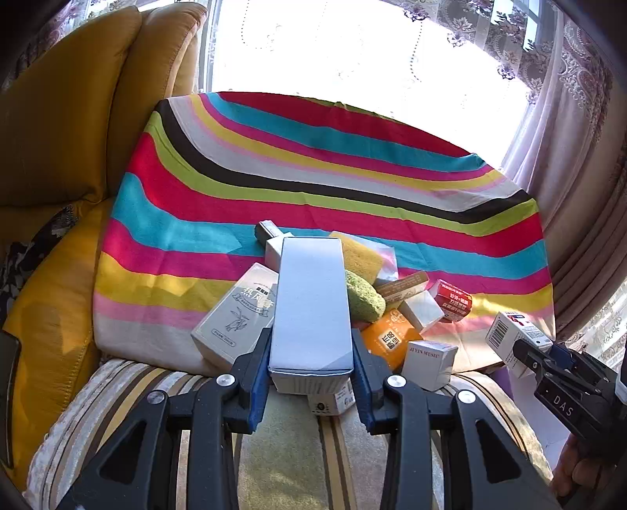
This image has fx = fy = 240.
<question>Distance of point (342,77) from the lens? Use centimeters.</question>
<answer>About 50.6 cm from the camera.</answer>
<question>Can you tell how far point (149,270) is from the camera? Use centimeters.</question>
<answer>Around 25.0 cm.</answer>
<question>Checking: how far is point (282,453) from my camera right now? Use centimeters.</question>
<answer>About 11.7 cm from the camera.</answer>
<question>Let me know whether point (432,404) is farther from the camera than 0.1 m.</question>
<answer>No.</answer>
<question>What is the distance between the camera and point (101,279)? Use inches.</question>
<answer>It's about 7.9 in away.</answer>
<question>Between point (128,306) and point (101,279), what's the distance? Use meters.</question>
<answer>Around 0.049 m, point to point.</answer>
